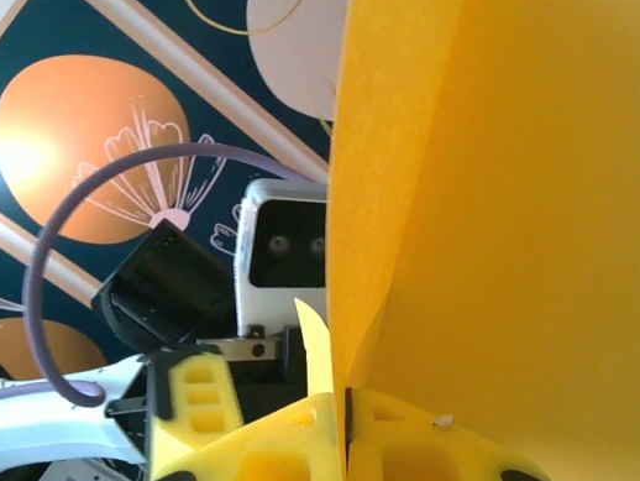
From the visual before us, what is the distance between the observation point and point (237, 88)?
0.674 m

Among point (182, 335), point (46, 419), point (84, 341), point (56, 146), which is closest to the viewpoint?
point (182, 335)

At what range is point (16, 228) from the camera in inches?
26.12

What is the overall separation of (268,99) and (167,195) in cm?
19.4

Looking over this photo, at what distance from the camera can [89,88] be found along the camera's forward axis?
2.107 feet

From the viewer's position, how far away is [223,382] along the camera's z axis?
17.1 cm

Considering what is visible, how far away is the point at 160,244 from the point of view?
267 mm

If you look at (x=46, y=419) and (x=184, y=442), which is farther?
(x=46, y=419)

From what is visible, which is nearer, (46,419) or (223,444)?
(223,444)

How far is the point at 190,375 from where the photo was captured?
0.171 meters

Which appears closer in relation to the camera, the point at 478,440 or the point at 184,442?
the point at 478,440

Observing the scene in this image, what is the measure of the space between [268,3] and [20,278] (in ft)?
1.661

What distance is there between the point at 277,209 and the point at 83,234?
22.16 inches

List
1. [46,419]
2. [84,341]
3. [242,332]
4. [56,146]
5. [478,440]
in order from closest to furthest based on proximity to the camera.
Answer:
[478,440] → [242,332] → [46,419] → [56,146] → [84,341]

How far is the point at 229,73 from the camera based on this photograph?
66.7 cm

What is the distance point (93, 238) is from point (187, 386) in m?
0.578

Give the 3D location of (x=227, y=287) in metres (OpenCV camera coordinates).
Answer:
(-0.052, 0.027, 0.281)

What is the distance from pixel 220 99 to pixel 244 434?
25.66 inches

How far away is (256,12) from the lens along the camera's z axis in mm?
657

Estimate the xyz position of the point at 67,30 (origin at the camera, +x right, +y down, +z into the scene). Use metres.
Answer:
(-0.321, -0.267, 0.624)

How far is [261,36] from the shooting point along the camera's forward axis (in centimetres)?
66.4

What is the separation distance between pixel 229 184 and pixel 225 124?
3.29 inches

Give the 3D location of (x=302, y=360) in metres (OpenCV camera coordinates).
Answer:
(-0.008, 0.053, 0.215)
